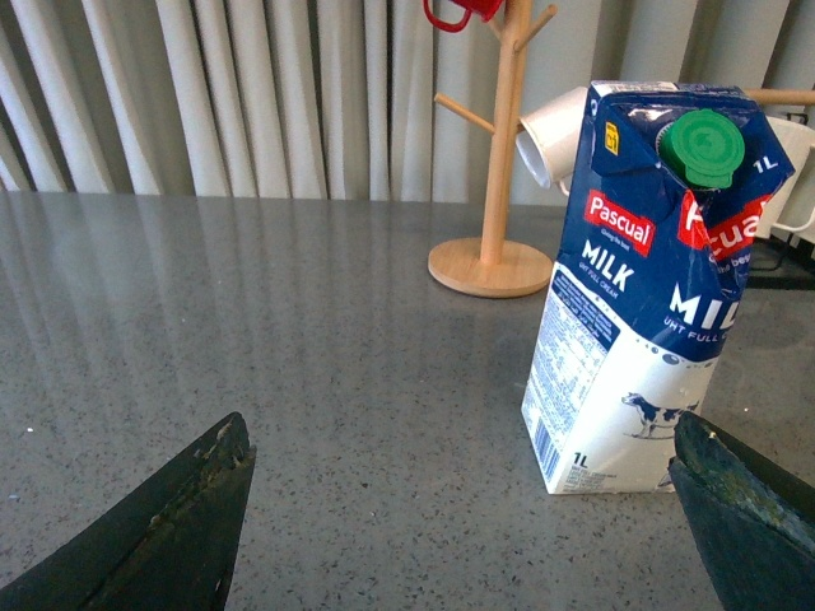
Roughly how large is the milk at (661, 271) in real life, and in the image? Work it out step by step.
Actual size: about 20.5 cm
Endpoints: (615, 492), (700, 85)
Size in the image = sqrt((700 - 615)^2 + (492 - 85)^2) = 416 px
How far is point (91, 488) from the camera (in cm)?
27.1
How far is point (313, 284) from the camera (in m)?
0.496
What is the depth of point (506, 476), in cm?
29.1
